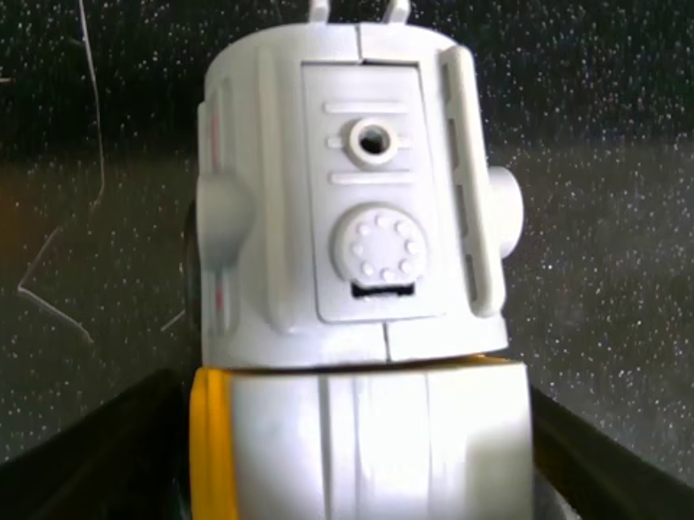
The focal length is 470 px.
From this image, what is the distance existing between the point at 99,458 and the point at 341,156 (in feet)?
0.180

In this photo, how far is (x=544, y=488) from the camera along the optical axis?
0.231 feet

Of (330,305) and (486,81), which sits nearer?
(330,305)

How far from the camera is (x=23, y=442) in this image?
0.107 metres

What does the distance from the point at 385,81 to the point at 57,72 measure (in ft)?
0.348

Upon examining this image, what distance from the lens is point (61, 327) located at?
0.372ft

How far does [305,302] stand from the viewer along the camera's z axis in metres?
0.068

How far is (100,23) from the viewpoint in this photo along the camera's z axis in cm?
13.2

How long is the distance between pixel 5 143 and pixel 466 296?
0.126 meters

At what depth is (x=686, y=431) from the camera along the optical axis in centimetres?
14.4

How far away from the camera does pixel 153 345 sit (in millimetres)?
117

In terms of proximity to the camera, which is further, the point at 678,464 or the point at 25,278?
the point at 678,464

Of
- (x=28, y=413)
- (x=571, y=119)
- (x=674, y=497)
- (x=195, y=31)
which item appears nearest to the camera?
(x=674, y=497)

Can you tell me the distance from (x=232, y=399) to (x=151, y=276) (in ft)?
0.214

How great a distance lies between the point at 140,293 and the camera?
119mm

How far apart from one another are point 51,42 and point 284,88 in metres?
0.102

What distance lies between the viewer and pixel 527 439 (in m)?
0.072

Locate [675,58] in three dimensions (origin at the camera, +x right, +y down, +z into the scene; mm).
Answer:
(113, -70, 171)

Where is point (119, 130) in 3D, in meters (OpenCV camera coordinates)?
(-0.064, -0.037, 0.127)

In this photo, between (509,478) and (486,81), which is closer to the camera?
(509,478)

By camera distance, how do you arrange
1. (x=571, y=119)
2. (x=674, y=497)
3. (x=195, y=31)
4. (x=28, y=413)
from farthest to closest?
(x=571, y=119) → (x=195, y=31) → (x=28, y=413) → (x=674, y=497)

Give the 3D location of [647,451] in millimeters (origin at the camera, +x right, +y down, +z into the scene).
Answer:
(85, 55, 140)

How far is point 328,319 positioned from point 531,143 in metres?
0.114
